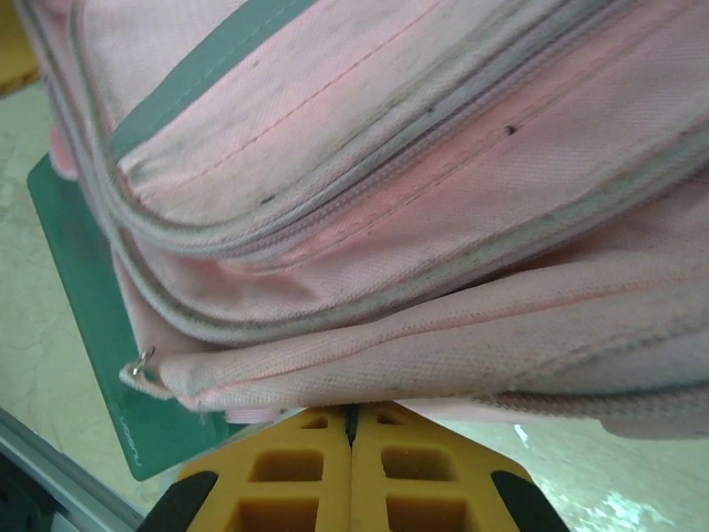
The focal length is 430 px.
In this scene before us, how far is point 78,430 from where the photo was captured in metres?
0.289

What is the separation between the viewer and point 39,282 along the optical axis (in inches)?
12.04

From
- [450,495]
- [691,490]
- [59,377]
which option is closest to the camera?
[450,495]

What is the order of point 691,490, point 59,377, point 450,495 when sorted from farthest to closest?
point 59,377 > point 691,490 > point 450,495

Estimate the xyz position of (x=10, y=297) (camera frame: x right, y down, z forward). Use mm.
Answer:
(-259, 25, 321)

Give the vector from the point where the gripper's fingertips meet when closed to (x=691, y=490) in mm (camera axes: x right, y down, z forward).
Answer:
(115, 42, 55)

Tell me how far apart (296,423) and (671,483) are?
0.149 metres

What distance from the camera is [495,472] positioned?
6.3 centimetres

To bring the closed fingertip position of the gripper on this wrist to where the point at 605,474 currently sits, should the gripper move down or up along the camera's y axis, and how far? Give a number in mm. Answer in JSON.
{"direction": "down", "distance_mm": 42}

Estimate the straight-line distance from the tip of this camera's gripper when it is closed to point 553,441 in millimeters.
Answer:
110

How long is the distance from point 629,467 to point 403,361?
0.133m

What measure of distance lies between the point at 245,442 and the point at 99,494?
285 mm

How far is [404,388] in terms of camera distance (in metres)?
0.077

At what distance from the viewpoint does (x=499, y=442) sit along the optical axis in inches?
6.89

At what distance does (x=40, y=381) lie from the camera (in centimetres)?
30.6

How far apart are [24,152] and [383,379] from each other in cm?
35.3

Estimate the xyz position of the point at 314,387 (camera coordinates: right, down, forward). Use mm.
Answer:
(-8, 23, 83)

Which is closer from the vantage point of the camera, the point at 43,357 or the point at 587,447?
the point at 587,447

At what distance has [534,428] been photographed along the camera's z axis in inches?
6.66

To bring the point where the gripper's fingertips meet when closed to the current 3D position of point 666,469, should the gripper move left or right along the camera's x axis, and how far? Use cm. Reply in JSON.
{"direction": "right", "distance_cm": 10.8}

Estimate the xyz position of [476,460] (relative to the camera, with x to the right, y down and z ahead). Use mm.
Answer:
(18, 30, 66)

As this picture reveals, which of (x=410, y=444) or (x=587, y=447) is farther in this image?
(x=587, y=447)

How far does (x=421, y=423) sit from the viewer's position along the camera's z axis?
0.258ft

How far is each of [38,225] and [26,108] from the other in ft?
0.281

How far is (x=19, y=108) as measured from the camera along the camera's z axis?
0.312 metres

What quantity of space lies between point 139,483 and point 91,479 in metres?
0.047
